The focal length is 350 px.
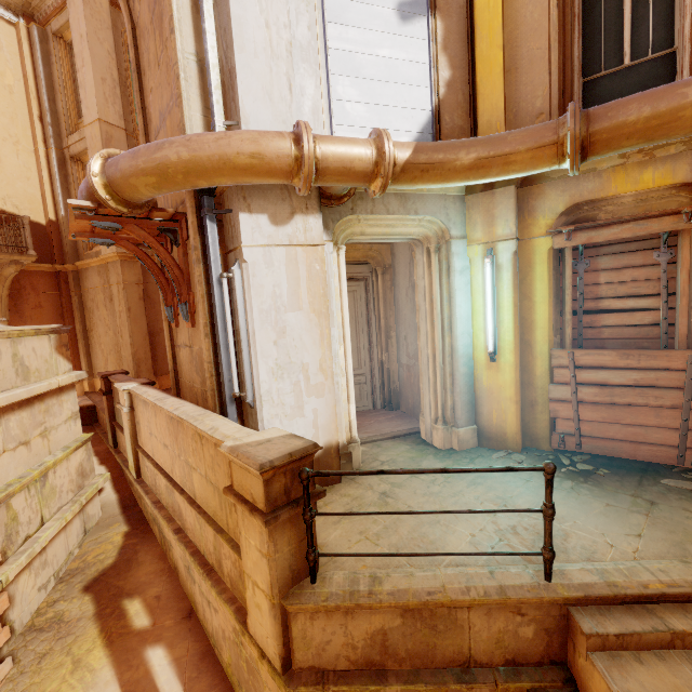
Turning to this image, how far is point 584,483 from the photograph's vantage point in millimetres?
4223

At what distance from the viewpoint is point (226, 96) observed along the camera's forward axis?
4.30m

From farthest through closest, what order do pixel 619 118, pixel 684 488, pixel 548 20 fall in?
pixel 548 20 → pixel 684 488 → pixel 619 118

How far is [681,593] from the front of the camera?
261 centimetres

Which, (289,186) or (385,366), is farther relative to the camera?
(385,366)

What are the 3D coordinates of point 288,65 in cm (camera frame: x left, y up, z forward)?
(70, 338, 417)

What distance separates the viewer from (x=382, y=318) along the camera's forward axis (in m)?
7.46

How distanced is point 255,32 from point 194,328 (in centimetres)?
377

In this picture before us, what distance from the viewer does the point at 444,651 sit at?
2.80m

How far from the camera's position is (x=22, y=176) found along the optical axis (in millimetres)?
11422

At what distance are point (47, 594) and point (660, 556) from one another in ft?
25.9

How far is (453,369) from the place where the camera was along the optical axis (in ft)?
17.7

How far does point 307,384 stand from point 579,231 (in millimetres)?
4123

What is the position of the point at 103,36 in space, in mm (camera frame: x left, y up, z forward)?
(7339, 9366, 10461)

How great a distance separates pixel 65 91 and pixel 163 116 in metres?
10.7

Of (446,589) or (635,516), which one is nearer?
(446,589)

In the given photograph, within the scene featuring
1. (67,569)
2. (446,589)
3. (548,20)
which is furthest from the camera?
(67,569)

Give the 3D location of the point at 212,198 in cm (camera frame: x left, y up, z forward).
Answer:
(157, 174, 407)

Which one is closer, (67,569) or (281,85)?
(281,85)

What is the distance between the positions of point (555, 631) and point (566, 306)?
3800 millimetres

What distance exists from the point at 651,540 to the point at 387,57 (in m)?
6.29

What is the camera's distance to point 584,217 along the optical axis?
189 inches

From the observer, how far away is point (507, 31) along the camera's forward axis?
4867 mm
